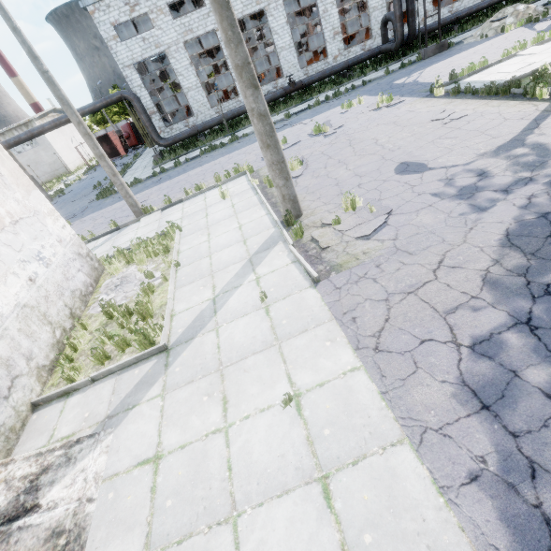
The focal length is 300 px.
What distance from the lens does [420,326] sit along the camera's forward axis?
13.6 feet

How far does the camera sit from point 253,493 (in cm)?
328

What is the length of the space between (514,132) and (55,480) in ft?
38.5

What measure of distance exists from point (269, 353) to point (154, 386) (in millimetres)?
2047

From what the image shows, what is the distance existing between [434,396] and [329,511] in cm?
164

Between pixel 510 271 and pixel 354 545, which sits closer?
pixel 354 545

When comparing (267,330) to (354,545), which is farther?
(267,330)

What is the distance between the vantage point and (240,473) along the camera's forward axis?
3484mm

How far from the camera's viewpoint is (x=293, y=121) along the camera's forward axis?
744 inches

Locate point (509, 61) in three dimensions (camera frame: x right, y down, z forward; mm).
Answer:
(10184, -9327, 12766)

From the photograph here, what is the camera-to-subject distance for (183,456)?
12.8 ft

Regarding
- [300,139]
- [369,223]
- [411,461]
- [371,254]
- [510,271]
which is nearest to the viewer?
[411,461]

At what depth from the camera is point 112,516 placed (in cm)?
362

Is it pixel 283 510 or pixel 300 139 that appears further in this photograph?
pixel 300 139

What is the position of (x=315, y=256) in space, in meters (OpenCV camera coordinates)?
(0.86, -0.40, 6.35)

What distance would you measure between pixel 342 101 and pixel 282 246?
15.6 metres

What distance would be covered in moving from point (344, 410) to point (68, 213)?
76.1 feet

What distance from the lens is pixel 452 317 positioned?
4.08 metres

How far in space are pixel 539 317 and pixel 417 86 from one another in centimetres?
1553

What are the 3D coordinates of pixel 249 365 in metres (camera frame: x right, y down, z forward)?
(-0.40, 1.40, 4.69)

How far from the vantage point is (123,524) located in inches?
138

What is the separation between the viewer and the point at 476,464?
2.80 meters

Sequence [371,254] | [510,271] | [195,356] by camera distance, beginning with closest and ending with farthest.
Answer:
[510,271]
[195,356]
[371,254]
